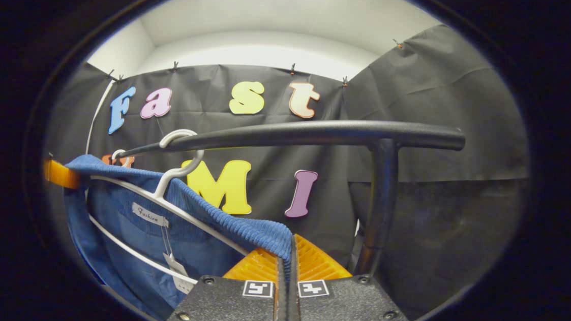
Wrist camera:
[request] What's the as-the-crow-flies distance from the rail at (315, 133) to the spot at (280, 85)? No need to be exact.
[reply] My estimate is 926 mm.
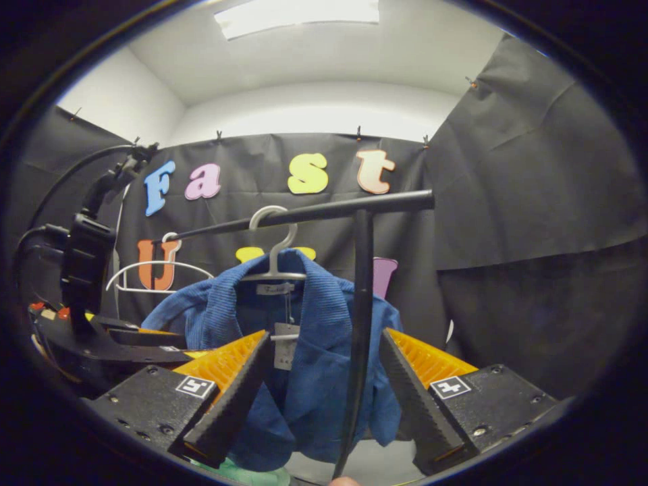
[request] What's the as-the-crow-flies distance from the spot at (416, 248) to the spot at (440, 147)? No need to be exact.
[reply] My estimate is 573 mm.
